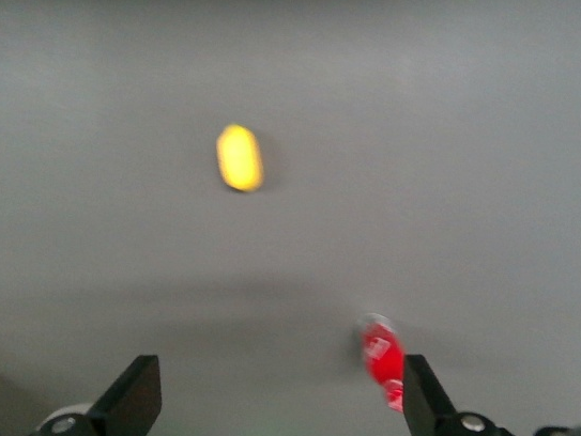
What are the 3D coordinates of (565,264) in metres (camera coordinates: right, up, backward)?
(0.421, -0.071, -0.613)

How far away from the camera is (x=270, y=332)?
63.6 cm

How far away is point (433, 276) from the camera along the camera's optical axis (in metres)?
0.618

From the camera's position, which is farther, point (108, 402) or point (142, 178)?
point (142, 178)

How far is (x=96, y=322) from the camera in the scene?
0.637m

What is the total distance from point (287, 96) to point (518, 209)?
378 millimetres

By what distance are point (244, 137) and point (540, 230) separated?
45.8cm

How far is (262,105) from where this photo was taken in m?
0.580

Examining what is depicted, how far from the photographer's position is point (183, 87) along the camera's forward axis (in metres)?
0.578

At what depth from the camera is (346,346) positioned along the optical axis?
63.9cm

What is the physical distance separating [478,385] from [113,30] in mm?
760

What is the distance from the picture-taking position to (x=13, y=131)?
0.591 metres

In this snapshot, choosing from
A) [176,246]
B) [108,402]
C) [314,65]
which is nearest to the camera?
[108,402]

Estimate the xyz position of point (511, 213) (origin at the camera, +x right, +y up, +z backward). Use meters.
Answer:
(0.329, 0.007, -0.601)

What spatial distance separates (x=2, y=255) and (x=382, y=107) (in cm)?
60.0

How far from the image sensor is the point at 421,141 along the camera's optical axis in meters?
0.585

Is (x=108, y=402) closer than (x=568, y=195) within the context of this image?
Yes

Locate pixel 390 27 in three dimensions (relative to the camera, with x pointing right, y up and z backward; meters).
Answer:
(0.137, 0.262, -0.561)

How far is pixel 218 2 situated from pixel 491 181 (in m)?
0.459

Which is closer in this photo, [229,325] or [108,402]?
[108,402]

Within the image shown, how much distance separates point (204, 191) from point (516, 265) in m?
0.480

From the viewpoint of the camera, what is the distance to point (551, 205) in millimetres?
598

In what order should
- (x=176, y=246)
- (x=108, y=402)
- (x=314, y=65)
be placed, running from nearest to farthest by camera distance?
(x=108, y=402) → (x=314, y=65) → (x=176, y=246)
